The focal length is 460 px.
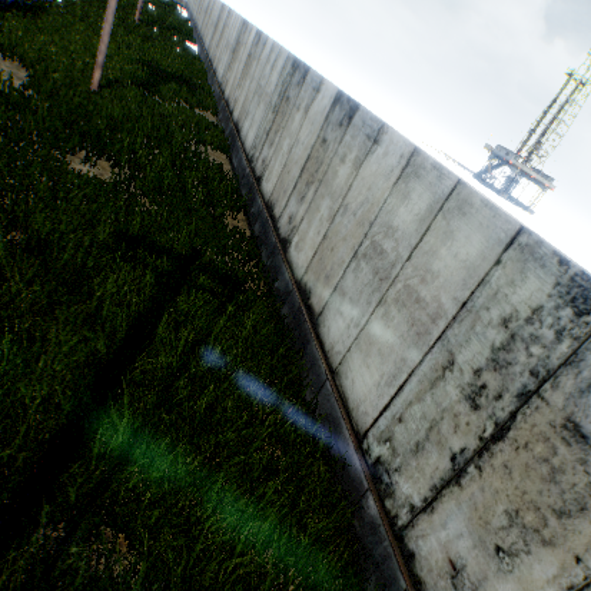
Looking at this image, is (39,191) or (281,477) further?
(39,191)

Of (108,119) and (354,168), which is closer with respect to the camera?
(354,168)

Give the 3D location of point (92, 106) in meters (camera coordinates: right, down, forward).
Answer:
(-5.28, -4.85, 13.27)

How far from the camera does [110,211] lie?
8.79 m

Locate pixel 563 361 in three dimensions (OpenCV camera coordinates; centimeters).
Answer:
(203, 50, 330)

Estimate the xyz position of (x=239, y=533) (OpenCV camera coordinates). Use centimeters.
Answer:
(-53, 225, 412)

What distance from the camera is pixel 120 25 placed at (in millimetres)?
29084

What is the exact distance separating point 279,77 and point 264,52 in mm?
3442

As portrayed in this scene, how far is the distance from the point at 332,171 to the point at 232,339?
352 cm

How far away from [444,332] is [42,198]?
23.1 feet

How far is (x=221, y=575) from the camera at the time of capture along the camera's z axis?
3658 mm

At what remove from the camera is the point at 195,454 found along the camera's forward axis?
16.4 feet

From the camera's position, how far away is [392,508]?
14.4ft

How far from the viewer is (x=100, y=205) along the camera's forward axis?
8693 mm

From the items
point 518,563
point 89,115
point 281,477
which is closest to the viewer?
point 518,563

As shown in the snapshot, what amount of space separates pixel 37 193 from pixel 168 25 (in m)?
40.0

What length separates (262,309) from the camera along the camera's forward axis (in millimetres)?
8062

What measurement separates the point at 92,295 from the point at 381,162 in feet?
14.4

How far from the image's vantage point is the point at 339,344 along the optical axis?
6.35 m

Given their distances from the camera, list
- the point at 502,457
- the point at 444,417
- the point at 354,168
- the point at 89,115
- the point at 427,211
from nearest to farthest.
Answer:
the point at 502,457
the point at 444,417
the point at 427,211
the point at 354,168
the point at 89,115

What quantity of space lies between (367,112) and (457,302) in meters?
4.41

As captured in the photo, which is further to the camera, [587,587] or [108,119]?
[108,119]

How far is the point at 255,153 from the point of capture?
13.6 m
